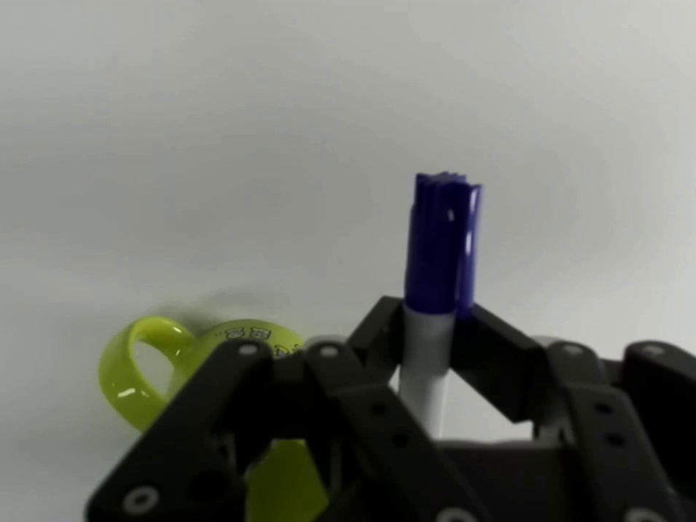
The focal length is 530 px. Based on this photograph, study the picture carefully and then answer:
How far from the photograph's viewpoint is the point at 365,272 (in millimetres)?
288

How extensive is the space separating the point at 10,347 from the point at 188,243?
108 millimetres

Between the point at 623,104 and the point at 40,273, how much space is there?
0.307 metres

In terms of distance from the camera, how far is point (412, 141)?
0.878 ft

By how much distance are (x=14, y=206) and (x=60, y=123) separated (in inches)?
1.83

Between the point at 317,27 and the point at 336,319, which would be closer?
the point at 317,27

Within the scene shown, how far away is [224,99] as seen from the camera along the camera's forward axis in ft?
0.808

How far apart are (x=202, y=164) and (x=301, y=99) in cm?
5.7

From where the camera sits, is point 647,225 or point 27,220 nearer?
point 27,220

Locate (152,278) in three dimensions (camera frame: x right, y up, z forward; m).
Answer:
(-0.100, -0.009, 0.269)

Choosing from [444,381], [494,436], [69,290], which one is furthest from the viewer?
[69,290]

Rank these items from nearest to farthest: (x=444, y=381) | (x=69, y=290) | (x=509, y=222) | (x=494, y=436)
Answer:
1. (x=494, y=436)
2. (x=444, y=381)
3. (x=69, y=290)
4. (x=509, y=222)

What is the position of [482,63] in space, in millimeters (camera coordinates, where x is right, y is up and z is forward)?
(65, 96, 260)

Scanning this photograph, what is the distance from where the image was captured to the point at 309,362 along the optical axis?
117mm

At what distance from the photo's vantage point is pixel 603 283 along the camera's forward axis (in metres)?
0.314

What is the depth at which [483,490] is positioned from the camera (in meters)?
0.085

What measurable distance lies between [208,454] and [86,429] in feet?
0.808

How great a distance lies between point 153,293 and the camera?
0.892 ft

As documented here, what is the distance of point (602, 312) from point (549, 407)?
0.816ft

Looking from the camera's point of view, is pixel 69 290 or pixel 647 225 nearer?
pixel 69 290

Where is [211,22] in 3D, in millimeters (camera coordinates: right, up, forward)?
(-61, 106, 235)

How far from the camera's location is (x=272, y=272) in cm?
27.9

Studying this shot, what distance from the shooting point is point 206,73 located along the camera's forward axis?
0.241m
